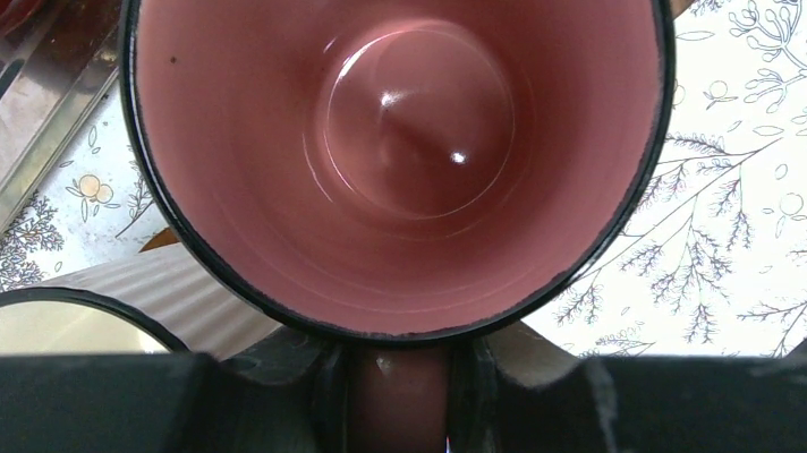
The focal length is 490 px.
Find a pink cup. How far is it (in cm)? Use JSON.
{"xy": [401, 127], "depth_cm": 13.6}
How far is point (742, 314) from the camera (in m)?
0.200
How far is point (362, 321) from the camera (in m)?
0.089
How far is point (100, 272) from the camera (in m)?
0.124
